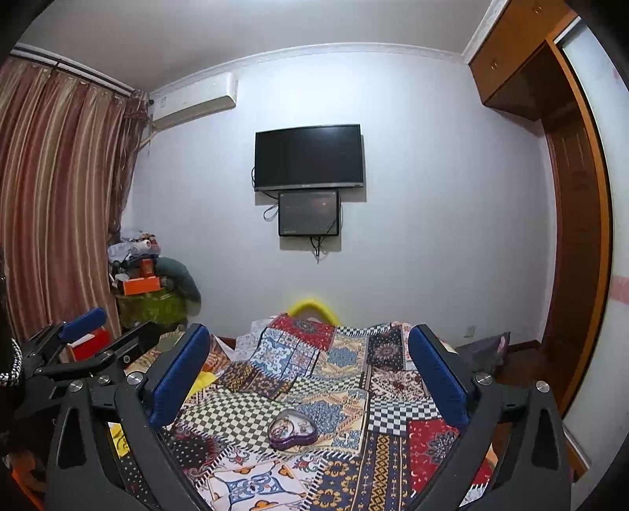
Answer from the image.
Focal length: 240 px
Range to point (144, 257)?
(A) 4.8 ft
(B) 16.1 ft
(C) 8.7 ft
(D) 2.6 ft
(A)
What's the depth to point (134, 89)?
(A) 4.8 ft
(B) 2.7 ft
(A)
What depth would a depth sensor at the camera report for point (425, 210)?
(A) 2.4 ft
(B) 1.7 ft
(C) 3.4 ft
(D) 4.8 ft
(D)
